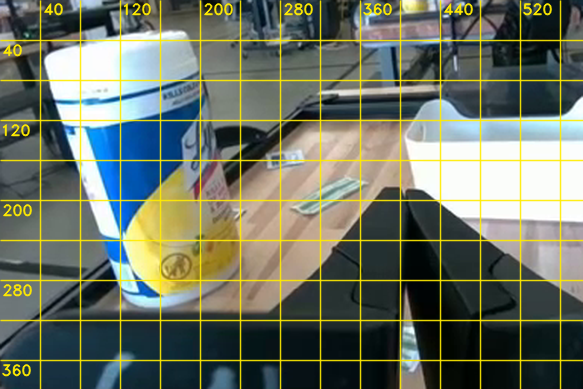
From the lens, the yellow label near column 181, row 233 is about 380 millimeters away.
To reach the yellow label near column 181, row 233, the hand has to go left.
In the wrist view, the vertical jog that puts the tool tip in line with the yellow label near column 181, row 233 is 149 millimeters down.
